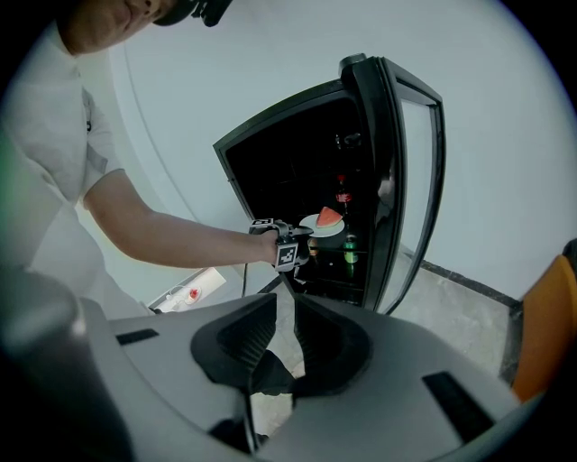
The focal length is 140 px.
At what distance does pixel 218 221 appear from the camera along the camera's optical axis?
2.355ft

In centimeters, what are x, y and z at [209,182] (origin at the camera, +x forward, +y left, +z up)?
(63.3, 41.1, 24.5)

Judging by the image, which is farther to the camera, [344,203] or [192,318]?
[344,203]

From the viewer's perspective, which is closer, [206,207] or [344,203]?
[344,203]

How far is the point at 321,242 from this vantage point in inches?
17.31

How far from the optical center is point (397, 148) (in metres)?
0.13

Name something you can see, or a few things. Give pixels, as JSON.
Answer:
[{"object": "fridge door", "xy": [410, 180]}]

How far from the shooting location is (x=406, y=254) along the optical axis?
0.92 m

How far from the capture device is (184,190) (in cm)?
57.4

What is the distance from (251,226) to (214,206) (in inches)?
18.52

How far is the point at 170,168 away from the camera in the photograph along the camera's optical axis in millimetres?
504

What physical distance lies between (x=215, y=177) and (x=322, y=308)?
30.13 inches

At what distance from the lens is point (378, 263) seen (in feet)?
0.83

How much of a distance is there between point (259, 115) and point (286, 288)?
1.10 m

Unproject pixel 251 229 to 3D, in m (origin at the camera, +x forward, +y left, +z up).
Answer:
(0.341, 0.093, 0.000)

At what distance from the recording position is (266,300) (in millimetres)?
95

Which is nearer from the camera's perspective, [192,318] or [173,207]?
[192,318]

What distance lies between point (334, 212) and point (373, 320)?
402mm
